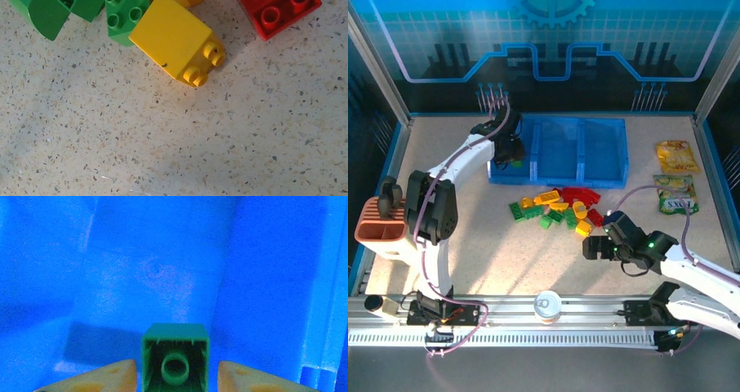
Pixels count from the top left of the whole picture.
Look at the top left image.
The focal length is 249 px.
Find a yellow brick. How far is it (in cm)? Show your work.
Location: (177, 39)
Edges: (144, 14), (211, 69)
Size in the image = √((211 − 144)² + (69 − 14)²) = 87 px
Physical size ≈ 4.8 cm
Depth = focal length × physical size / size in the image = 249 × 4.8 / 87 = 13.7 cm
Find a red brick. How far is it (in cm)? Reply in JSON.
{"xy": [276, 3], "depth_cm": 12.8}
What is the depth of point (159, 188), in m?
0.168
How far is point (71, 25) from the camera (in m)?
0.188
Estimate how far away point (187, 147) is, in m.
0.162
